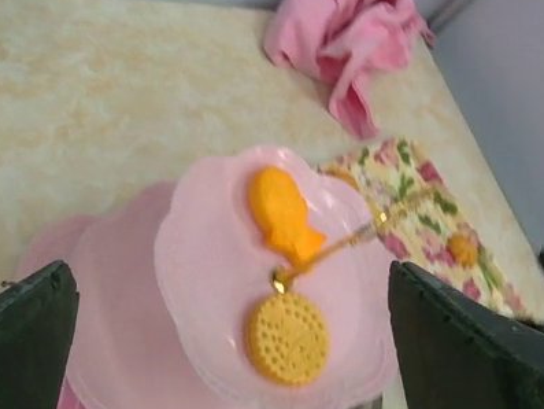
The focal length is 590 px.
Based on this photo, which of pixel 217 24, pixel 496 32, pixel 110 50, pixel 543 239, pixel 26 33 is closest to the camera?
pixel 26 33

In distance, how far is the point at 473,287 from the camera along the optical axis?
71.8 centimetres

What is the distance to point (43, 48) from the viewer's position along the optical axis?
1.861 ft

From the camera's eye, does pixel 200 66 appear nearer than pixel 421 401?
No

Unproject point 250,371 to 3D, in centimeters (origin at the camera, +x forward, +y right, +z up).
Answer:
(29.3, -1.1, -8.2)

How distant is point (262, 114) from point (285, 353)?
41.9 cm

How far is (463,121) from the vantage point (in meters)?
0.873

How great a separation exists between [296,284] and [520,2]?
0.727 metres

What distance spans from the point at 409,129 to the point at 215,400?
1.716 feet

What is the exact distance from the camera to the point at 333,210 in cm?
35.7

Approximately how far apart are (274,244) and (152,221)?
0.121m

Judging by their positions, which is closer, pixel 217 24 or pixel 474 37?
pixel 217 24

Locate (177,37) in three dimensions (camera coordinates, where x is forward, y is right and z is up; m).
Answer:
(0.666, -0.108, 0.189)

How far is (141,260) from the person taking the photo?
39.8 centimetres

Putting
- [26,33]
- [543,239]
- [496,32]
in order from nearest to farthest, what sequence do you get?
[26,33] → [543,239] → [496,32]

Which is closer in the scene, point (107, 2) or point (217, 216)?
point (217, 216)

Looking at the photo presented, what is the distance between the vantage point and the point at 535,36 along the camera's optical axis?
86.2cm

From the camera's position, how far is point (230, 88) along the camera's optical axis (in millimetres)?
671

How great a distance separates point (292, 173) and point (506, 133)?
26.05 inches

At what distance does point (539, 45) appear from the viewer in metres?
0.858

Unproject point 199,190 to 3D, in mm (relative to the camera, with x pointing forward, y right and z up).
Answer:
(315, -39, 8)

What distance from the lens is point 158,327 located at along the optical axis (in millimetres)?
387

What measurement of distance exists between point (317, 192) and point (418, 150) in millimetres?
462
